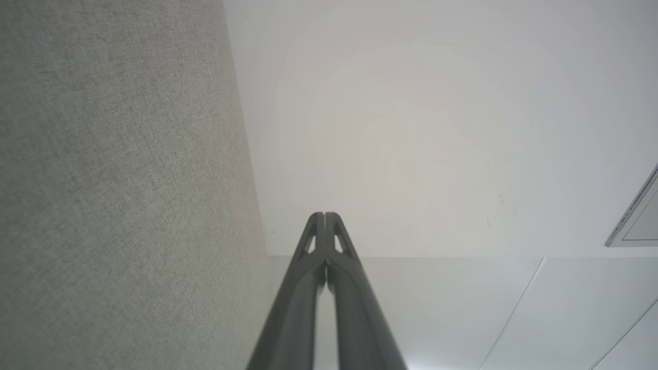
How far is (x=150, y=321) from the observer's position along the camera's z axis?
177 mm

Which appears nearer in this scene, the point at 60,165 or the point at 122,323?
the point at 60,165

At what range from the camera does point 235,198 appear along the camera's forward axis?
326 mm

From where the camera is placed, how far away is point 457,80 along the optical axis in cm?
51.3

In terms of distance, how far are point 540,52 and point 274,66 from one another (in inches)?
20.84

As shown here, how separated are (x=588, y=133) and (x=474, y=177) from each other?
0.25 metres

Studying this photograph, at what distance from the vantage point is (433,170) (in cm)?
62.3

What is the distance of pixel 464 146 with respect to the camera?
0.58 metres

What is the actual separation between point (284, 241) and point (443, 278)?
0.56 metres

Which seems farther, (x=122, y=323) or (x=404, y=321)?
(x=404, y=321)

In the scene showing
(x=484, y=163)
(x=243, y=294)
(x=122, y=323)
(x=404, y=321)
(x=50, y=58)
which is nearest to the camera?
(x=50, y=58)

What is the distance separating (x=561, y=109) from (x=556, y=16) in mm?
186

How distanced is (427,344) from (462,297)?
0.29 meters

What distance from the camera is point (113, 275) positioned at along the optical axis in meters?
0.15

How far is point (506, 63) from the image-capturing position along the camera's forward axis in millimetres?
477

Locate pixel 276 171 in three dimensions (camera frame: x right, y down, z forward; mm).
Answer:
(-145, -13, 707)

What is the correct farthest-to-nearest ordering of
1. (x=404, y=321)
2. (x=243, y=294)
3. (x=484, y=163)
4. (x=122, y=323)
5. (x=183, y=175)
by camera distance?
(x=404, y=321)
(x=484, y=163)
(x=243, y=294)
(x=183, y=175)
(x=122, y=323)

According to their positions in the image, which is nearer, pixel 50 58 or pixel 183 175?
pixel 50 58

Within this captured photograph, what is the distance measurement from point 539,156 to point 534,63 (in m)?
0.22

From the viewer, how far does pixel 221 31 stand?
314mm

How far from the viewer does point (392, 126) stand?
579mm

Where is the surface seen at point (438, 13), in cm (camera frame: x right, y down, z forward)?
(20.6, -30.5, 45.8)

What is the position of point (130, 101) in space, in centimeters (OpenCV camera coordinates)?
(-13.0, -5.0, 16.2)
